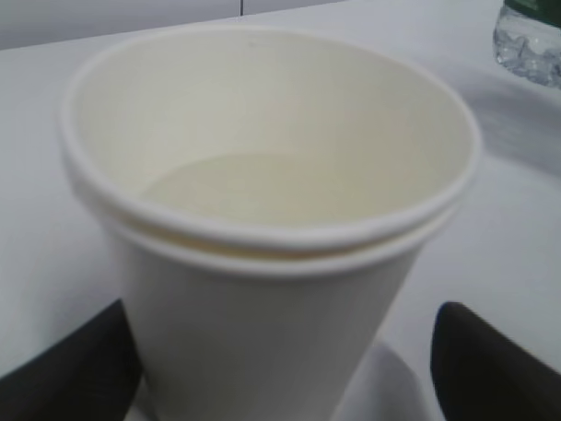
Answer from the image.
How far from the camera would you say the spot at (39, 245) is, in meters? about 0.163 meters
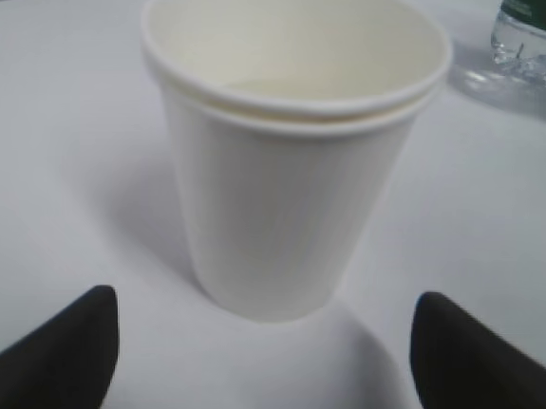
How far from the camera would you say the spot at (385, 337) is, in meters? about 0.146 meters
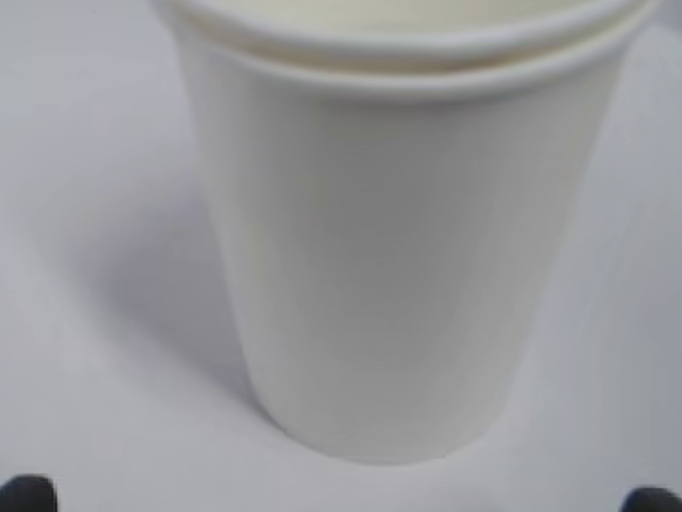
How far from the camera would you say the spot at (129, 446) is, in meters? about 0.160 meters
